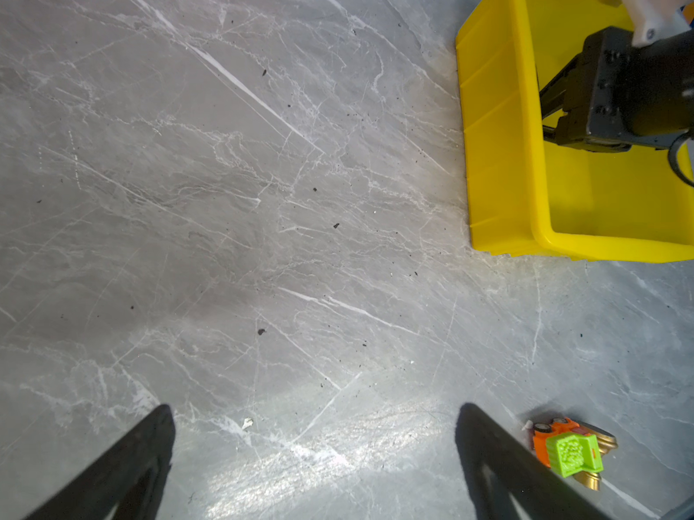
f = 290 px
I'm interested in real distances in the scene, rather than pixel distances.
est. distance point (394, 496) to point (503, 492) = 7.1 in
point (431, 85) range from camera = 11.6 in
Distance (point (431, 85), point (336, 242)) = 7.2 in
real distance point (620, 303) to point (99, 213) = 19.3 in
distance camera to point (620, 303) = 13.3 in
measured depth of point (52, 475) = 6.3 in
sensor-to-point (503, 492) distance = 3.4 in
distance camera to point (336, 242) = 9.5 in
